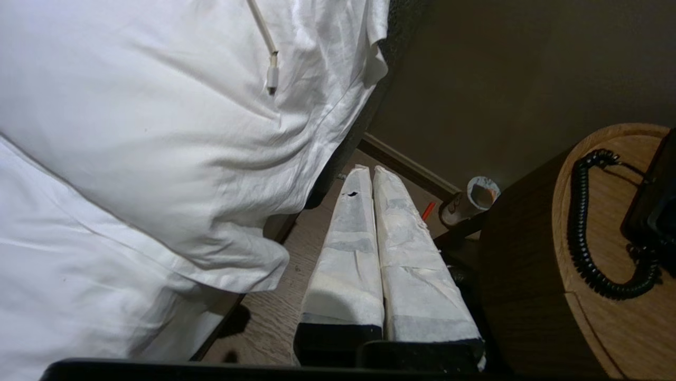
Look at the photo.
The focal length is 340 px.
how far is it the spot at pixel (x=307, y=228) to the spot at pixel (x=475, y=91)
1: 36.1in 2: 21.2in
2
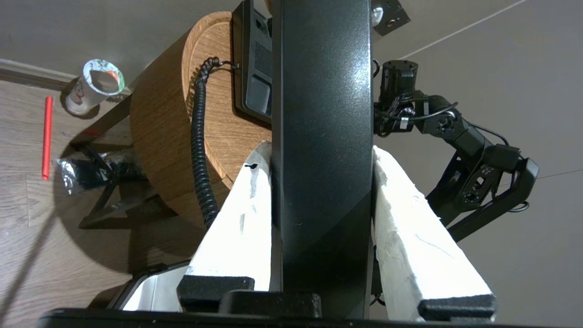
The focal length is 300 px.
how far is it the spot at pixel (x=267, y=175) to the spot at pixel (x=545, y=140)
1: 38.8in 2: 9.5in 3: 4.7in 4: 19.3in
1
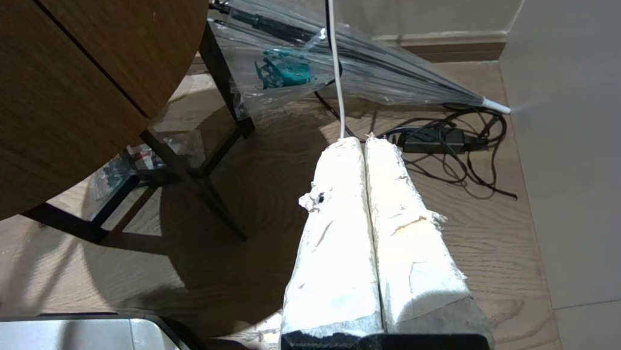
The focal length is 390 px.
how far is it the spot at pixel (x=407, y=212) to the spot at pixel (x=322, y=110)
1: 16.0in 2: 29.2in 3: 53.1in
2
